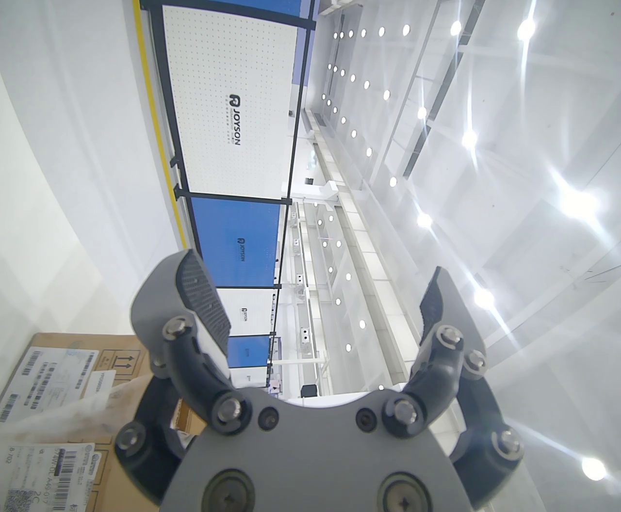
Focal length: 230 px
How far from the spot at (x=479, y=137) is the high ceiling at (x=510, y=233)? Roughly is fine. 1.8 m
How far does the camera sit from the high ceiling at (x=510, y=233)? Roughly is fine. 3.7 m
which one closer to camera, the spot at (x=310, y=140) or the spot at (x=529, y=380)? the spot at (x=529, y=380)
